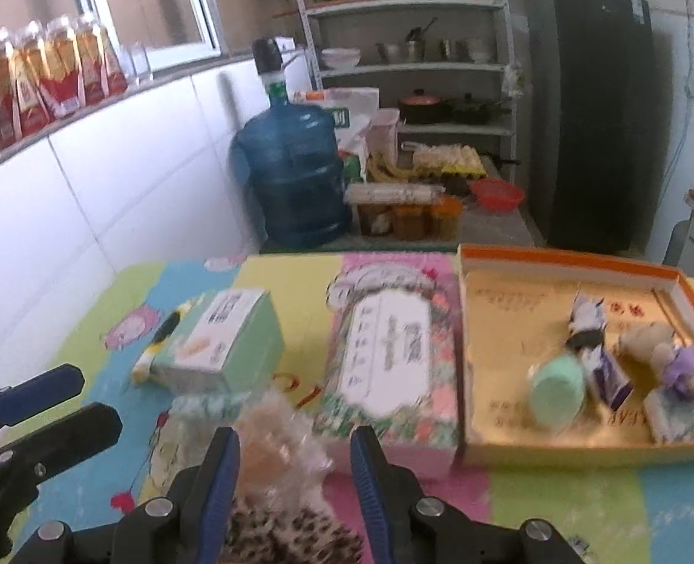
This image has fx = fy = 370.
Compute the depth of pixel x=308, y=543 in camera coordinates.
Approximately 15.7 centimeters.

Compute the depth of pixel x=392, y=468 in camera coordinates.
Approximately 9.2 centimeters.

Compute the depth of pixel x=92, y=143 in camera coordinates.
Approximately 46.8 centimeters.

